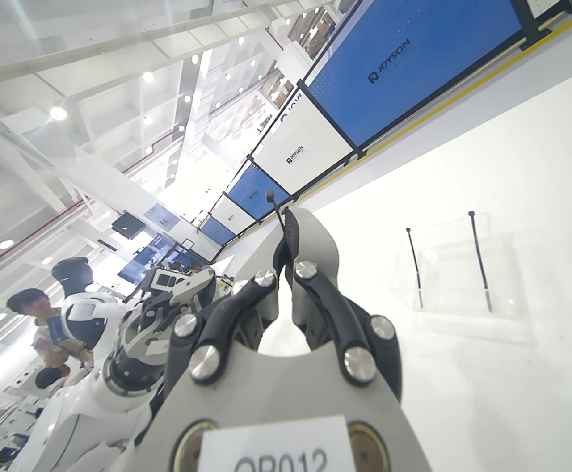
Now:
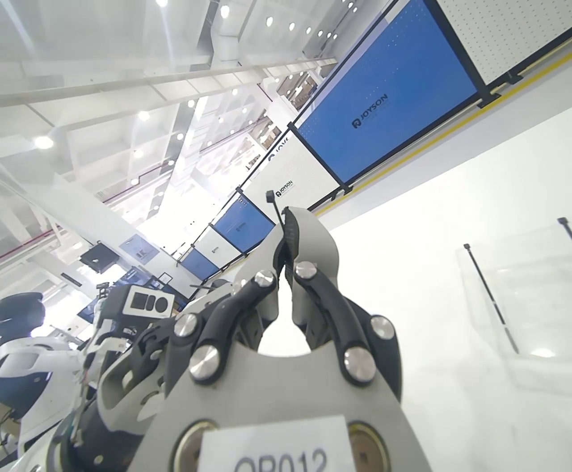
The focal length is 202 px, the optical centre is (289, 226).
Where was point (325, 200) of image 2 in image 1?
[338, 165]
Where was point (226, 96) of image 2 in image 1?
[232, 47]
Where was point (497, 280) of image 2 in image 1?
[429, 256]
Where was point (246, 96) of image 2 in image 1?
[254, 45]
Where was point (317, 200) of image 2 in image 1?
[329, 166]
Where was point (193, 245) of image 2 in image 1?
[210, 213]
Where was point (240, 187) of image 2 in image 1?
[251, 154]
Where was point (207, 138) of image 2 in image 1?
[215, 99]
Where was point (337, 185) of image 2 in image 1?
[350, 149]
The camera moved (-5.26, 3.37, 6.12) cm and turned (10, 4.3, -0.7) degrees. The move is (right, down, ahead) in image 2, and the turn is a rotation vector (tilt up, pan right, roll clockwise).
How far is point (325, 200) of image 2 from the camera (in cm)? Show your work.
Same point in image 1: (338, 165)
Lens distortion: small
Without the rotation = (338, 165) rotated by (-10, -4.3, 0.7) degrees = (321, 203)
Parallax in x = 321 − 325 = -4 px, too small to triangulate
Estimated depth ≈ 282.5 cm
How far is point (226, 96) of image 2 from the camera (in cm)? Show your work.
Same point in image 1: (232, 47)
Lens distortion: small
Without the rotation = (232, 47) rotated by (-10, -4.3, 0.7) degrees = (225, 98)
Parallax in y = 98 − 96 = 2 px, too small to triangulate
Estimated depth ≈ 754.2 cm
